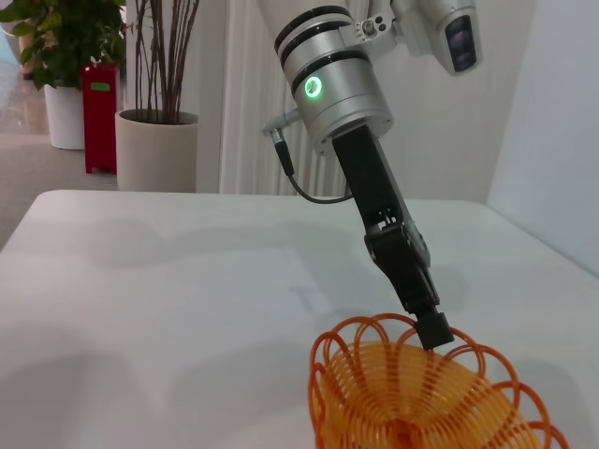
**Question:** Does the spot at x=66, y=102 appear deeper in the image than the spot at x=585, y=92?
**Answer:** yes

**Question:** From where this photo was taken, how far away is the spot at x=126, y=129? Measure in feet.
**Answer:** approx. 8.0 ft

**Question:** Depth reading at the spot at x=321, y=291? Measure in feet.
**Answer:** approx. 1.7 ft

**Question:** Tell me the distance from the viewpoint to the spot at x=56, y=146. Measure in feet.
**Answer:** approx. 11.8 ft

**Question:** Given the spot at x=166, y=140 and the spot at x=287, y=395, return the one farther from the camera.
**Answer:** the spot at x=166, y=140

